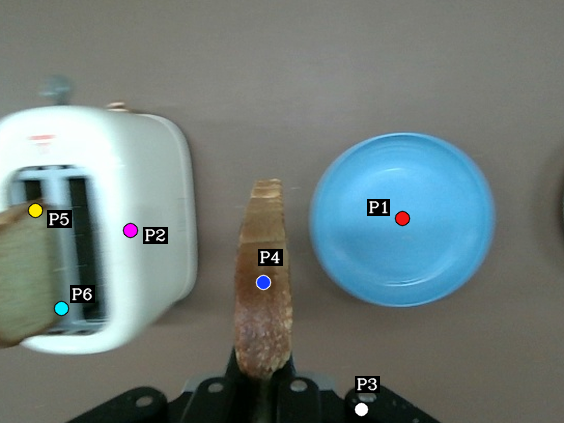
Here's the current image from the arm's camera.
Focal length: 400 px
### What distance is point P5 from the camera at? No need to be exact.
~13 inches.

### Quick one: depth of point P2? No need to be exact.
~14 inches.

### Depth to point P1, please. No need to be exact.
~18 inches.

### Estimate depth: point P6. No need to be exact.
~14 inches.

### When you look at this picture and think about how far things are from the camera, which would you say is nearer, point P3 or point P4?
Point P3.

